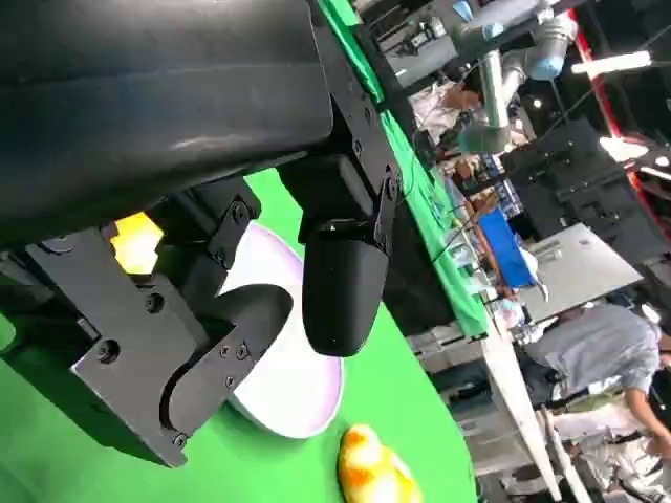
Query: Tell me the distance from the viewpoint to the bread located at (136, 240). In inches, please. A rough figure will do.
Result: 11
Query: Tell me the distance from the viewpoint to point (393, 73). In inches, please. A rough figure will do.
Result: 58
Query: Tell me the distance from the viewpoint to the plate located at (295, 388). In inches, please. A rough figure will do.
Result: 14
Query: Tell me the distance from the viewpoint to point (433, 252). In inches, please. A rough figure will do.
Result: 42
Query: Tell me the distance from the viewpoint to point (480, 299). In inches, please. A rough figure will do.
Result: 48
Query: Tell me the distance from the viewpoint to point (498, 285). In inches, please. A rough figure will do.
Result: 46
